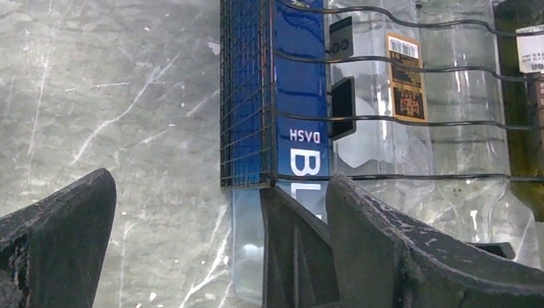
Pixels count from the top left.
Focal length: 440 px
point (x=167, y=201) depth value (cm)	37
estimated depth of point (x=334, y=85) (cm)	39
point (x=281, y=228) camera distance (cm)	26
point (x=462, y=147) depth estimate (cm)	35
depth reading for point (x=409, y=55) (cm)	37
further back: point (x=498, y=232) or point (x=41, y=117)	point (x=498, y=232)
